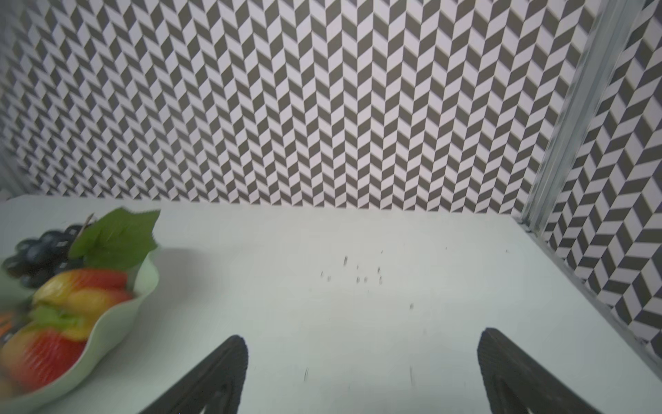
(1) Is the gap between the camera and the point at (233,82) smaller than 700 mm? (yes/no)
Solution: Yes.
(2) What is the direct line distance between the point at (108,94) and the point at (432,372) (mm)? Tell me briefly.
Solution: Somewhere around 666 mm.
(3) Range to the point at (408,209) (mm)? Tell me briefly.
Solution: It's roughly 474 mm from the lens.
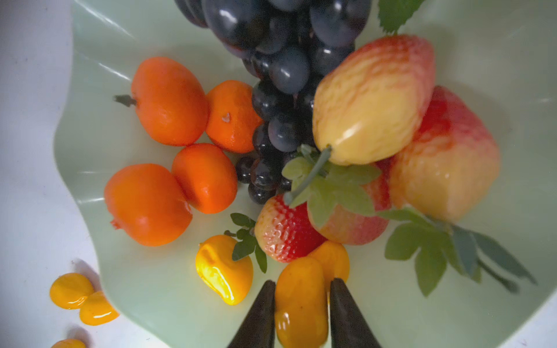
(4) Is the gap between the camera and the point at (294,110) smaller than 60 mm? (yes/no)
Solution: No.
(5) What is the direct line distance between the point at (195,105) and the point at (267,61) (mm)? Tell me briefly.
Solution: Somewhere around 50 mm.
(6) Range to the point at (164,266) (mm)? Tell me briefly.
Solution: It's roughly 117 mm from the lens.
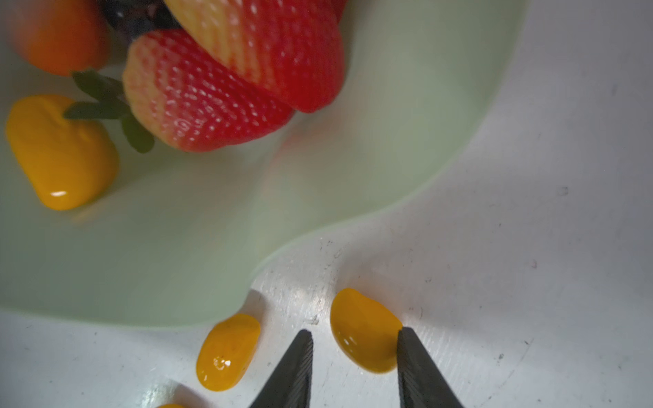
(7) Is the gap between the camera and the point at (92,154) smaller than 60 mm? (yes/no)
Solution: No.
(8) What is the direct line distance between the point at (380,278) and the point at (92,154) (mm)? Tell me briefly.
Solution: Somewhere around 122 mm.
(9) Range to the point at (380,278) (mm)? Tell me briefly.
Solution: It's roughly 110 mm from the lens.
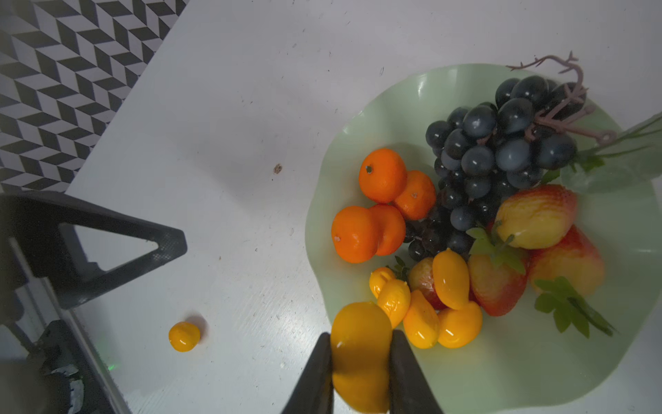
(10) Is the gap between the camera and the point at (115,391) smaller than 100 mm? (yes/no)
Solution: No.
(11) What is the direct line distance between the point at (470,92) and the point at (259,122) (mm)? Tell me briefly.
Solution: Somewhere around 228 mm.
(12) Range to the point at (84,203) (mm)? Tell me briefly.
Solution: It's roughly 135 mm from the lens.
